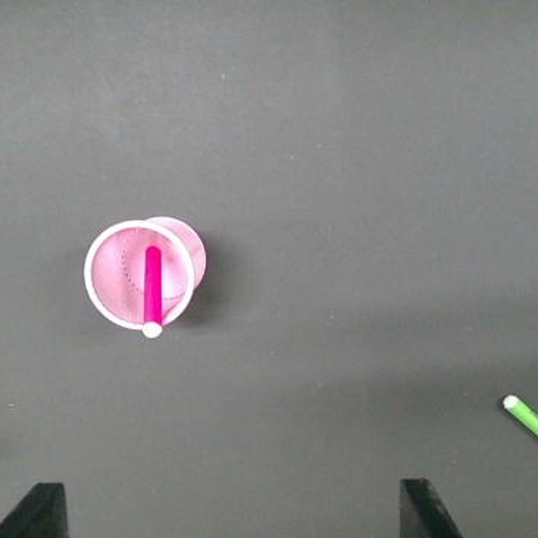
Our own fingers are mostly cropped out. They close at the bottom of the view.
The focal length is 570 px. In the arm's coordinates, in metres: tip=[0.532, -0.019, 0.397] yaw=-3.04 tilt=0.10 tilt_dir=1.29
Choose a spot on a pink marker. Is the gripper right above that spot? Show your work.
Pink marker: at (155, 256)
Spot straight below the gripper: (277, 291)
Gap right in the image ≈ -0.106 m
Gap up in the image ≈ 0.041 m
Image right, in the arm's axes = (cos(yaw), sin(yaw)) = (cos(-3.04), sin(-3.04)) = (-0.995, -0.101)
Image up, in the arm's axes = (-sin(yaw), cos(yaw)) = (0.101, -0.995)
Move = gap right · image right + gap up · image up = -0.106 · (-0.995, -0.101) + 0.041 · (0.101, -0.995) = (0.110, -0.030) m
New position = tip + move = (0.532, -0.019) + (0.110, -0.030) = (0.642, -0.049) m
Distance to move = √(0.110² + (-0.030)²) = 0.114 m
Lined up (within 0.02 m)? 0.114 ≥ 0.02, so no
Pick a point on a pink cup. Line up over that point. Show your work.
Pink cup: at (115, 271)
Spot straight below the gripper: (277, 291)
Gap right in the image ≈ -0.147 m
Gap up in the image ≈ 0.027 m
Image right, in the arm's axes = (cos(yaw), sin(yaw)) = (cos(-3.04), sin(-3.04)) = (-0.995, -0.101)
Image up, in the arm's axes = (-sin(yaw), cos(yaw)) = (0.101, -0.995)
Move = gap right · image right + gap up · image up = -0.147 · (-0.995, -0.101) + 0.027 · (0.101, -0.995) = (0.149, -0.012) m
New position = tip + move = (0.532, -0.019) + (0.149, -0.012) = (0.681, -0.031) m
Distance to move = √(0.149² + (-0.012)²) = 0.149 m
Lined up already (within 0.02 m)? 0.149 ≥ 0.02, so no
